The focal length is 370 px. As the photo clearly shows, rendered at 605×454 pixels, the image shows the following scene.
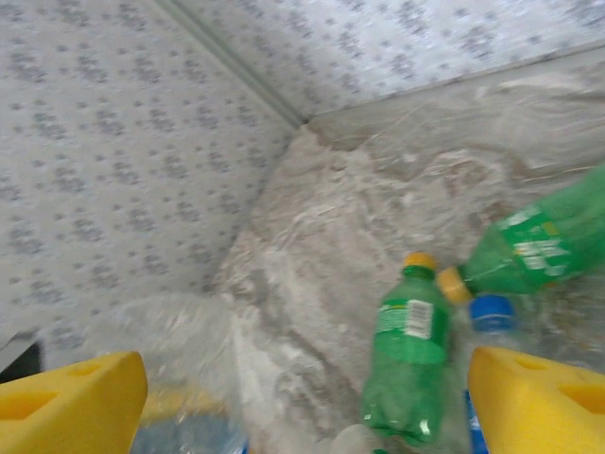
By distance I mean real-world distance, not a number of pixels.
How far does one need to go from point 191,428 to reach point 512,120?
411 mm

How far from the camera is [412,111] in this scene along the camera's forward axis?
0.53 metres

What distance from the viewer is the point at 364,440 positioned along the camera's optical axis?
0.29 meters

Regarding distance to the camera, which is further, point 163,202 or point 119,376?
point 163,202

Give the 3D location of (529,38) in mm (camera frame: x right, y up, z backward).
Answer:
(253, 212, -409)

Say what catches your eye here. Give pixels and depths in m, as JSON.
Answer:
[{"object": "blue cap", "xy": [492, 313], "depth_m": 0.268}, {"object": "yellow cap", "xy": [420, 260], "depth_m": 0.345}]

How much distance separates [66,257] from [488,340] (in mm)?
622

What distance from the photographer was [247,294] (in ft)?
1.93

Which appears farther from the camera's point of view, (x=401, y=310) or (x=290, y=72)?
(x=290, y=72)

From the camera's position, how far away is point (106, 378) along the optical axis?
7.7 centimetres

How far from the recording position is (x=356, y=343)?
38.9 cm

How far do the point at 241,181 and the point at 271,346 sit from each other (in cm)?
38.9

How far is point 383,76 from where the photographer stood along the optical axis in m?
0.58

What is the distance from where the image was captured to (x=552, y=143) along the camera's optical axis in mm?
346

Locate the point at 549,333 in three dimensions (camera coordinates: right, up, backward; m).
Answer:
(0.182, -0.078, -0.270)

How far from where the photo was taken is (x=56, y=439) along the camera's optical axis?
62 mm

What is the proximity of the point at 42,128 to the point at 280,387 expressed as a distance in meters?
0.53
